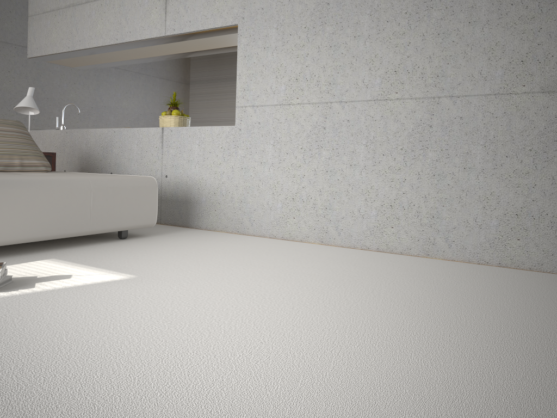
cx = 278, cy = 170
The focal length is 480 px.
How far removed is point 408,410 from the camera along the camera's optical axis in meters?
1.30

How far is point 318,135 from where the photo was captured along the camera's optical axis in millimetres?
4053

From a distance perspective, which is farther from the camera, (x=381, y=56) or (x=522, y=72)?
(x=381, y=56)

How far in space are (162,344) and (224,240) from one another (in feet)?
7.69

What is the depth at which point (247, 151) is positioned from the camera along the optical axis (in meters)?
4.44

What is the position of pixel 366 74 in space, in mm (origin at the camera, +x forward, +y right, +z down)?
(3833, 700, -767)

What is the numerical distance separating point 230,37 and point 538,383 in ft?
14.0

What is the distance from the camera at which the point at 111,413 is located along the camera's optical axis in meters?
1.24

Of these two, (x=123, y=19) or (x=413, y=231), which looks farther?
(x=123, y=19)

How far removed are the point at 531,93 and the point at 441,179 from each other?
819 mm

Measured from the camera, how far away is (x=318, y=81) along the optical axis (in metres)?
4.06

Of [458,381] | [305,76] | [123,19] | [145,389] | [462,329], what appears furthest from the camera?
[123,19]

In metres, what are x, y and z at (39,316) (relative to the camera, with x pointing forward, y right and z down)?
(1.98, -0.98, 0.60)

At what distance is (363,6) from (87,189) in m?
2.57

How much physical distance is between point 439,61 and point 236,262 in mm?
2060

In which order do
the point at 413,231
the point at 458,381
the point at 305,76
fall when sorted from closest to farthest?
the point at 458,381, the point at 413,231, the point at 305,76

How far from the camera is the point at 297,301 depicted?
2309 millimetres

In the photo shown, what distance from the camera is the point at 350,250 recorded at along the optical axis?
3.79 meters

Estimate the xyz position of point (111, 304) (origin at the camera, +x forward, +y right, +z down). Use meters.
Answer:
(2.18, -0.76, 0.61)

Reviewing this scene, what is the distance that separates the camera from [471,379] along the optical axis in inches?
59.4

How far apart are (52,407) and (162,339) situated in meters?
0.53

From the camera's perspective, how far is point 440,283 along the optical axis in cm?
277

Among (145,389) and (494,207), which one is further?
(494,207)
